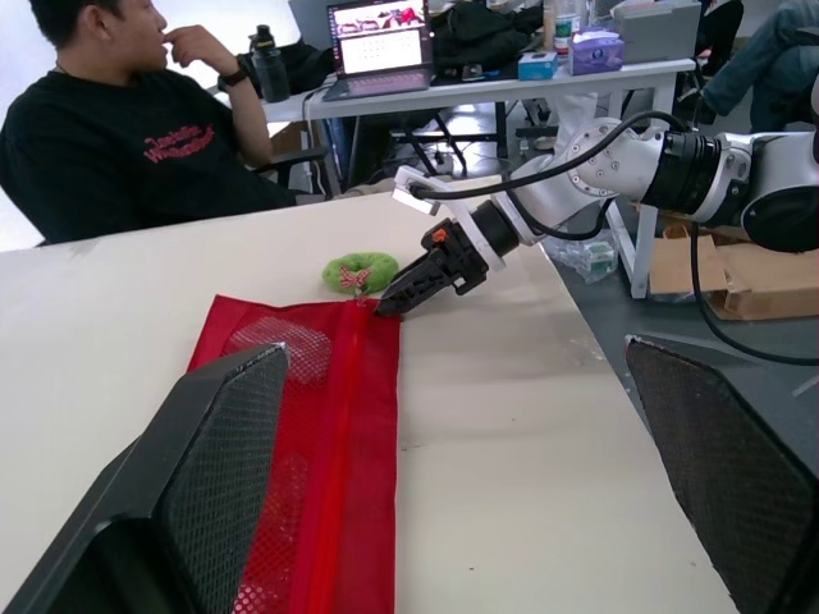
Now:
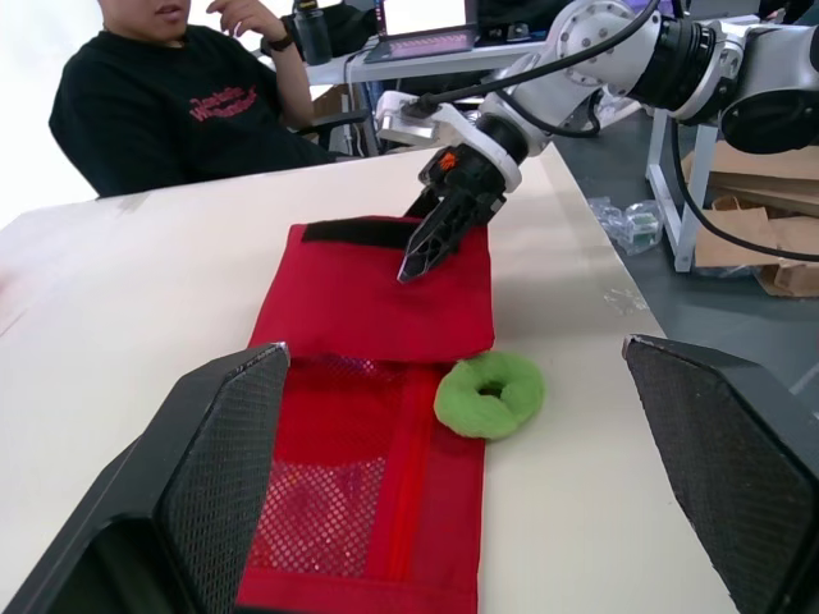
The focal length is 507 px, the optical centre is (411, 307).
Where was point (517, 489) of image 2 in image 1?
[482, 556]
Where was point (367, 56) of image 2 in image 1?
[326, 94]
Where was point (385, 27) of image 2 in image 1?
[343, 66]
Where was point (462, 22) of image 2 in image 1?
[418, 61]
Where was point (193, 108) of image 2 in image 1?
[148, 149]
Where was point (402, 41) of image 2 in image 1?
[360, 79]
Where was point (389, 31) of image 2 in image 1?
[347, 69]
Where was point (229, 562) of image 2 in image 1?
on the gripper
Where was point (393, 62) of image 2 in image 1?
[352, 99]
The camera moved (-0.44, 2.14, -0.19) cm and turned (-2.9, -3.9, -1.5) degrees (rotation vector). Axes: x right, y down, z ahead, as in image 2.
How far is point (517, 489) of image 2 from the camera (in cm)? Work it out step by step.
Same point in image 1: (482, 556)
Lens distortion: small
Without the rotation = (482, 556) rotated by (2.9, 3.9, 1.5) degrees = (509, 530)
Disparity in y = 530 - 489 = 41 px
Pixels from centre = 530 - 307 = 223 px
Depth = (focal length * move down - pixels from centre * move ahead) / disparity = (507 * 2.14 - 223 * (-0.19)) / 41 = (1084.98 - (-42.37)) / 41 = 1127.35 / 41 = 27.5 cm
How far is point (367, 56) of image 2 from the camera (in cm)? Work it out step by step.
Same point in image 1: (326, 94)
Lens distortion: small
Without the rotation = (326, 94) rotated by (2.9, 3.9, 1.5) degrees = (366, 63)
Disparity in y = 63 - 56 = 7 px, too small to triangulate
Depth: about 134.4 cm
